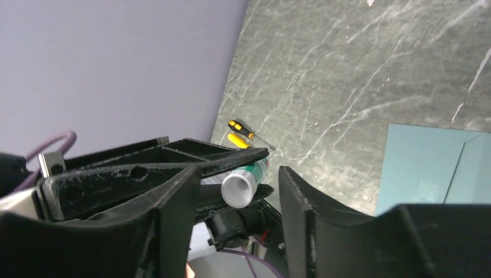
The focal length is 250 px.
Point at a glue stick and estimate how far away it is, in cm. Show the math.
Pixel: (241, 182)
Opposite edges: (230, 172), (257, 186)
Span in the image = √((257 − 230)² + (186 − 172)²) = 30 px
Actual span ≈ 1.8 cm
Depth = focal length × actual span ÷ span in the image = 250 × 1.8 ÷ 30 = 15.0 cm
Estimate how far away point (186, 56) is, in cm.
62.0
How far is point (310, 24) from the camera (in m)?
0.499
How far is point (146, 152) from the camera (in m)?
0.182
